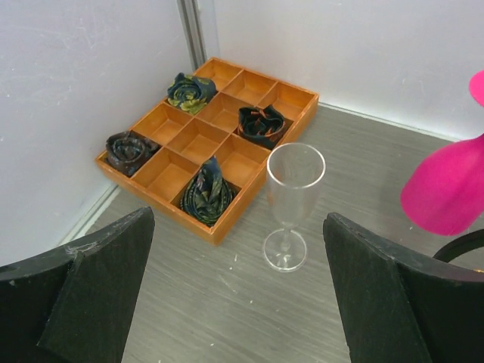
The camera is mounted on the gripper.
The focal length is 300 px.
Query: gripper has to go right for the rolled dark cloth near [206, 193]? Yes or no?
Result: no
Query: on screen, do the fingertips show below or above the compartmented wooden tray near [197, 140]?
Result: below
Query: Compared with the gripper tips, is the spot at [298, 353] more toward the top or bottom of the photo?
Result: bottom
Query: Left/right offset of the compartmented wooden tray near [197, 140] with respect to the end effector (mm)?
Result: left: 86 millimeters
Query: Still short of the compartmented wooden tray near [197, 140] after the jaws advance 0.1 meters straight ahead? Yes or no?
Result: yes
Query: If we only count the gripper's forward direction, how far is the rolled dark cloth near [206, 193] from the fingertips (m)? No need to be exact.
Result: 0.19 meters
